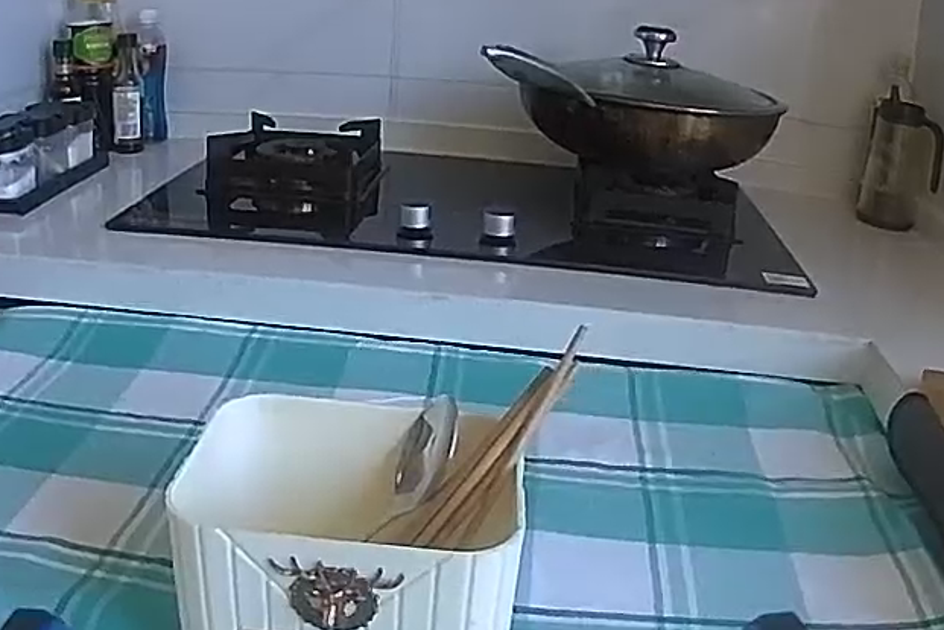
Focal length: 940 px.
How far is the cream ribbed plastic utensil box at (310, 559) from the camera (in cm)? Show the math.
True span ≈ 15.3 cm
Opposite edges: (170, 544), (516, 582)
Apparent span = √((516 - 170)² + (582 - 544)²) = 348 px
Depth = focal length × true span / apparent span = 940 × 15.3 / 348 = 41.3 cm
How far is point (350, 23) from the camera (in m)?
1.305
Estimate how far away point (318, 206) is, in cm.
104.5
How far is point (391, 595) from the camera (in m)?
0.395
